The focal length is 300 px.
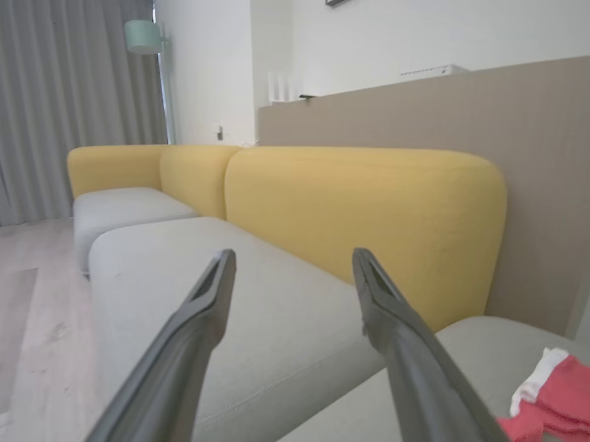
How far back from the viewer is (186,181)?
187.1 centimetres

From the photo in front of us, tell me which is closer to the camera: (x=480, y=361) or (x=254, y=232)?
(x=480, y=361)

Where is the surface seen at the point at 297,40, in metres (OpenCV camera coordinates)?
(0.013, -1.036, 1.747)

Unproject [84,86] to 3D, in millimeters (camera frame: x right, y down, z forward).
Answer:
(-1920, -1234, 2710)

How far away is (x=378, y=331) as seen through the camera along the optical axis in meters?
0.079

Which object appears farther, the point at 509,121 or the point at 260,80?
the point at 260,80

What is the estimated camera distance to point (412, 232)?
664 millimetres

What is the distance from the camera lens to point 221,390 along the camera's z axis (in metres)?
0.435

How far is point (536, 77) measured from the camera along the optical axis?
69.9 cm

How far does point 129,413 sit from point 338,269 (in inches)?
32.43

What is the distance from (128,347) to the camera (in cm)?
52.6

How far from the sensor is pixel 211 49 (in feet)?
6.697

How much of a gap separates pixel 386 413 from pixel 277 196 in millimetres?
824

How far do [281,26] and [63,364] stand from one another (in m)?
1.877

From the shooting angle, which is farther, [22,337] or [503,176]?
[22,337]

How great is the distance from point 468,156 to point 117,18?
338.3 centimetres

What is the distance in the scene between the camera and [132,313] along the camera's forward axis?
24.26 inches
